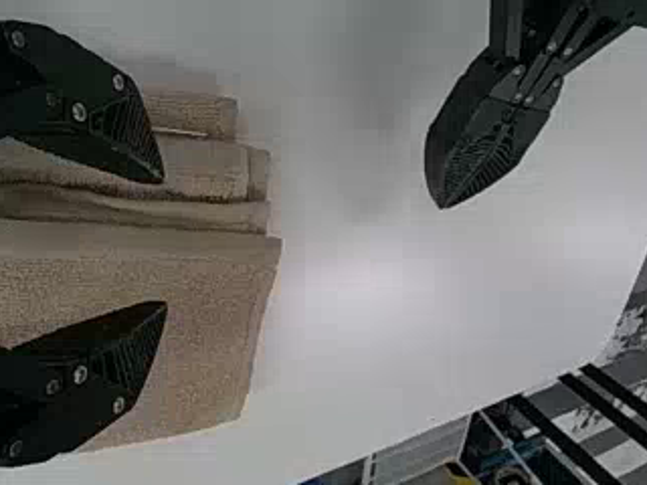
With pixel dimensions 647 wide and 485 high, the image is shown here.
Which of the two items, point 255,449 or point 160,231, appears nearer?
point 160,231

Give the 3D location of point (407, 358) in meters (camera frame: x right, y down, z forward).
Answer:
(0.080, 0.111, 0.421)

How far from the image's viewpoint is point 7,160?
0.630 feet

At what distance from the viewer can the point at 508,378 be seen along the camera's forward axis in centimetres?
52.0

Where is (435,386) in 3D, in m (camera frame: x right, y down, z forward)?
(0.118, 0.152, 0.463)

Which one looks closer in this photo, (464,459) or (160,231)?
(160,231)

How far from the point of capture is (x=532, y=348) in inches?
20.23

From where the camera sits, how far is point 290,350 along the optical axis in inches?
13.84

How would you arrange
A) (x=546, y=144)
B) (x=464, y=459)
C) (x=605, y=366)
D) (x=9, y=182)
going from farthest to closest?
(x=605, y=366) > (x=464, y=459) > (x=546, y=144) > (x=9, y=182)

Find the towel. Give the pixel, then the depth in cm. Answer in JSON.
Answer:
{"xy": [118, 257], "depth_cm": 21.2}

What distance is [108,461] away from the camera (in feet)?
1.065

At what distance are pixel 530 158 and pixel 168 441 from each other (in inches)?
14.73

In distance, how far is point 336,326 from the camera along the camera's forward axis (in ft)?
1.185

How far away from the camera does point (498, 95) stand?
0.735 ft

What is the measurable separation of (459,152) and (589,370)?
1.832 metres

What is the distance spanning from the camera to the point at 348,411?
1.371 feet

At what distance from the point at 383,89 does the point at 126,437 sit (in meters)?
0.264

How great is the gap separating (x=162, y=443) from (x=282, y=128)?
10.13 inches
